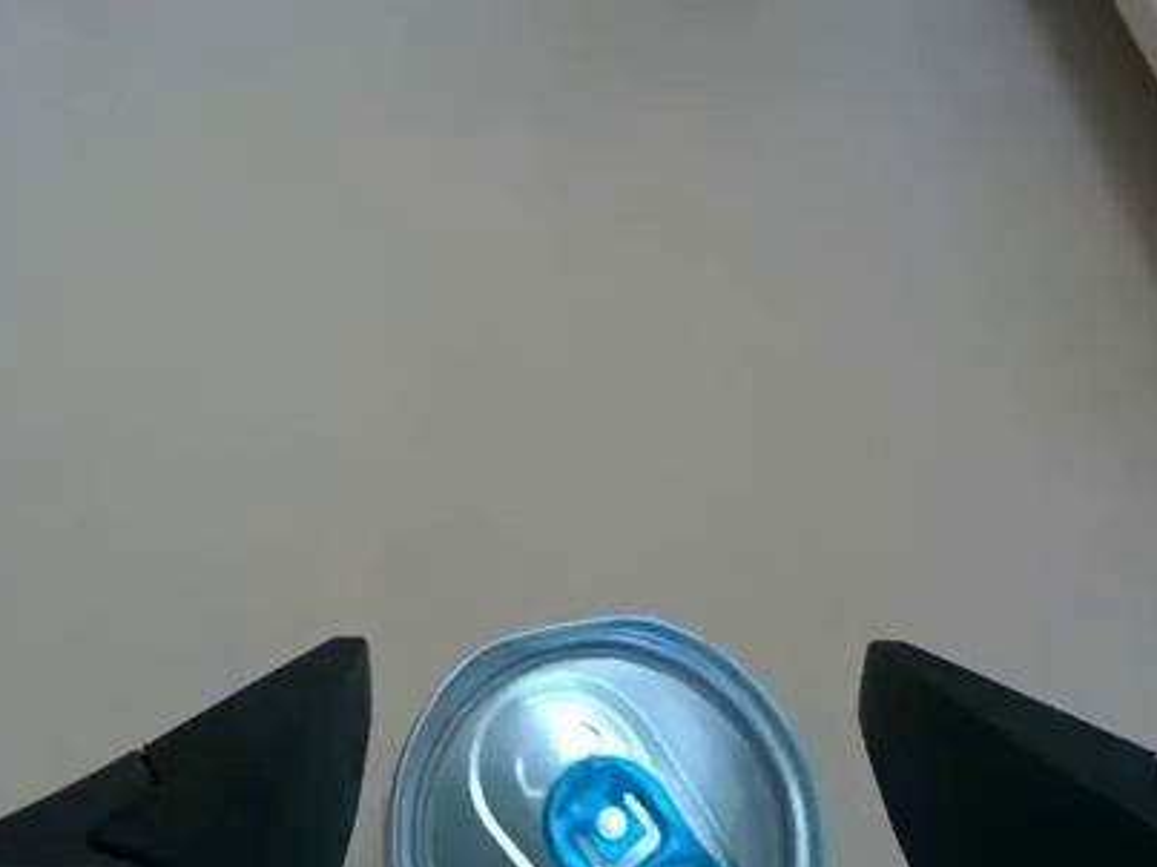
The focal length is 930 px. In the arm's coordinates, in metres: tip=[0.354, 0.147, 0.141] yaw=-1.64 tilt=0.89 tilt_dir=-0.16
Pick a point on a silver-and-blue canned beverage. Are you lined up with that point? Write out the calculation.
Silver-and-blue canned beverage: at (610, 862)
Spot straight below the gripper: (623, 683)
Error right in the picture ≈ -0.003 m
Error up in the picture ≈ -0.021 m
Picture right, in the arm's axes = (cos(yaw), sin(yaw)) = (cos(-1.64), sin(-1.64)) = (-0.069, -0.998)
Picture up, in the arm's axes = (-sin(yaw), cos(yaw)) = (0.998, -0.069)
Move = error right · picture right + error up · picture up = -0.003 · (-0.069, -0.998) + (-0.021) · (0.998, -0.069) = (-0.021, 0.004) m
Target = tip + move = (0.354, 0.147) + (-0.021, 0.004) = (0.333, 0.151) m
Length of the move = √((-0.021)² + 0.004²) = 0.021 m
Lined up (within 0.02 m)? 0.021 ≥ 0.02, so no
